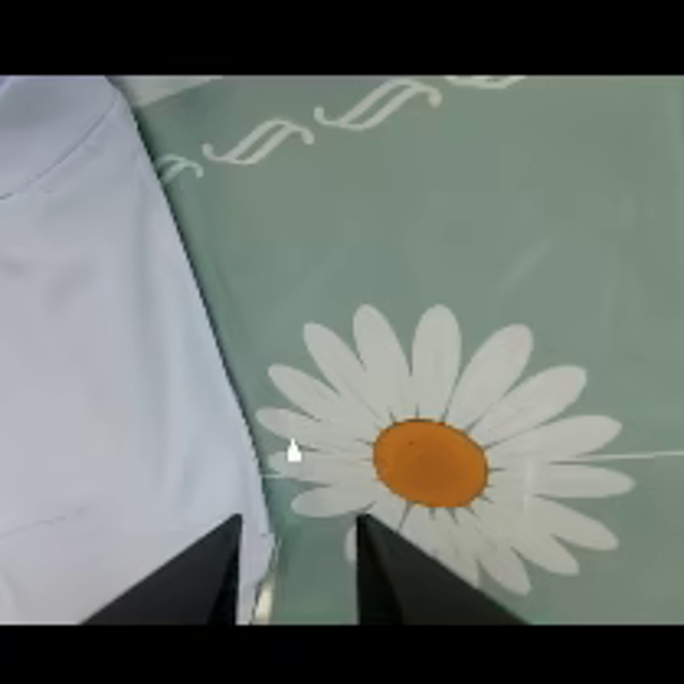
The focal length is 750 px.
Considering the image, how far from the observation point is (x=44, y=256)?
0.259 m

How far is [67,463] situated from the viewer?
1.041 ft

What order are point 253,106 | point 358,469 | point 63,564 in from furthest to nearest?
point 63,564
point 358,469
point 253,106

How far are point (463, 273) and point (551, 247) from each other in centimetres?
2.5

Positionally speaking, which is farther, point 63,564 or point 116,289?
point 63,564

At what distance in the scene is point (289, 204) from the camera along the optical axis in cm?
22.1

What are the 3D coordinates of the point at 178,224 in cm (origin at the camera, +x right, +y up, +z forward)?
(-5.1, 3.7, 23.6)

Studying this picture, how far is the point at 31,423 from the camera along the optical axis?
12.23 inches

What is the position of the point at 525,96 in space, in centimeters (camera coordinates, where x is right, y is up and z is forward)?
(4.4, 5.9, 18.8)

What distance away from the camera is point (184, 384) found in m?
0.271

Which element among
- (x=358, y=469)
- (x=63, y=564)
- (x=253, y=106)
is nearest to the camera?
(x=253, y=106)

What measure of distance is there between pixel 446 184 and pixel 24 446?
0.221 m

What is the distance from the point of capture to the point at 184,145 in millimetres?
220

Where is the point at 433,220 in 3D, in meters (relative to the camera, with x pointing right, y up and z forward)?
(0.025, 0.033, 0.211)

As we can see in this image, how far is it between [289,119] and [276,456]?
0.410ft

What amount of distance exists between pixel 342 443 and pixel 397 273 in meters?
0.071

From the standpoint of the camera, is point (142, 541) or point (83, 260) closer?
point (83, 260)

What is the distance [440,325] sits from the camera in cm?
22.7

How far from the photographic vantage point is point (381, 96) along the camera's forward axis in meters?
0.197

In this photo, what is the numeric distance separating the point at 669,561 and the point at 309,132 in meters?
0.177

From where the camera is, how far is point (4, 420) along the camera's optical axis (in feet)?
1.032

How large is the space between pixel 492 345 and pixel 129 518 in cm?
18.7
